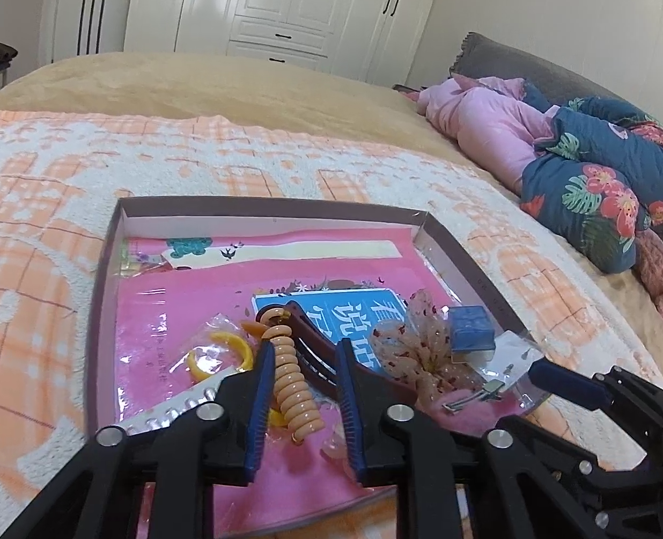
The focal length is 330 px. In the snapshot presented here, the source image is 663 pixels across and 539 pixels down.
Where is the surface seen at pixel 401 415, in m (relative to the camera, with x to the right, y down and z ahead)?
(0.018, 0.036, 0.076)

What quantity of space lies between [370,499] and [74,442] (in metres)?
0.15

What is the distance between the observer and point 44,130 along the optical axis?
0.32m

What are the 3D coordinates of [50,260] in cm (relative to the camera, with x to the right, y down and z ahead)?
(-20.9, -0.7, 18.1)

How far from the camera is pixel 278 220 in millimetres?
281

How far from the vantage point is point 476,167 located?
0.82m

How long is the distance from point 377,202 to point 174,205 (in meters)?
0.24

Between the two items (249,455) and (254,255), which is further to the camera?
(254,255)

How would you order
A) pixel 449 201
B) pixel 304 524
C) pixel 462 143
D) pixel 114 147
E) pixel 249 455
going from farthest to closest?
1. pixel 462 143
2. pixel 449 201
3. pixel 114 147
4. pixel 304 524
5. pixel 249 455

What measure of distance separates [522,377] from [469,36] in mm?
2364

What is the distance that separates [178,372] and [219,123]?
401mm

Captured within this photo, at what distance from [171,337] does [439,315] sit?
6.95 inches

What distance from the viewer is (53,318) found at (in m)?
0.15

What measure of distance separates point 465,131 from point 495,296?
766 mm

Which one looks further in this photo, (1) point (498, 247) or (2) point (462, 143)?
(2) point (462, 143)

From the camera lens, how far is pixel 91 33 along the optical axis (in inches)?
67.03

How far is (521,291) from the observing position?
1.177ft

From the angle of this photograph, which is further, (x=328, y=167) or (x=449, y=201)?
(x=449, y=201)

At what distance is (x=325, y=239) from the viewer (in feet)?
1.00

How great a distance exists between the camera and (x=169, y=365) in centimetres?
16.8

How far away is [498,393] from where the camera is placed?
18.5 centimetres

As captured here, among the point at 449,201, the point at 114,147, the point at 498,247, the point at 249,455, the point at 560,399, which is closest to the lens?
the point at 249,455

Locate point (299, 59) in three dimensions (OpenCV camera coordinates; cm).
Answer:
(-22.3, -165.3, 221.9)
